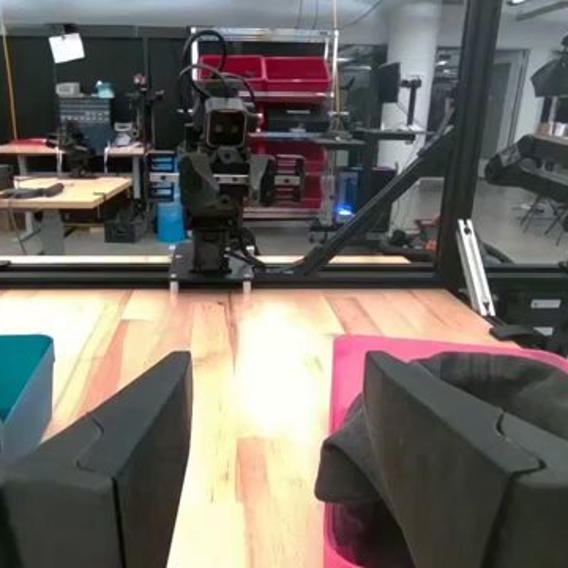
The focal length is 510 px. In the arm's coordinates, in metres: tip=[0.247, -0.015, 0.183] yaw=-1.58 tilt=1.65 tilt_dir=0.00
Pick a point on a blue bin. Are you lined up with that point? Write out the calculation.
Blue bin: pixel (3, 363)
Where the gripper would land if lowered vertically: below the picture
Gap right in the picture ~ -0.211 m
Gap up in the picture ~ 0.310 m
Picture right, in the arm's axes = (cos(yaw), sin(yaw)) = (cos(-1.58), sin(-1.58)) = (-0.009, -1.000)
Picture up, in the arm's axes = (-sin(yaw), cos(yaw)) = (1.000, -0.009)
Move = gap right * picture right + gap up * picture up = -0.211 * (-0.009, -1.000) + 0.310 * (1.000, -0.009) = (0.312, 0.208) m
Goal = tip + move = (0.247, -0.015) + (0.312, 0.208) = (0.559, 0.193) m
Length of the move = sqrt(0.312**2 + 0.208**2) = 0.375 m
Lined up (within 0.02 m)? 0.375 >= 0.02, so no
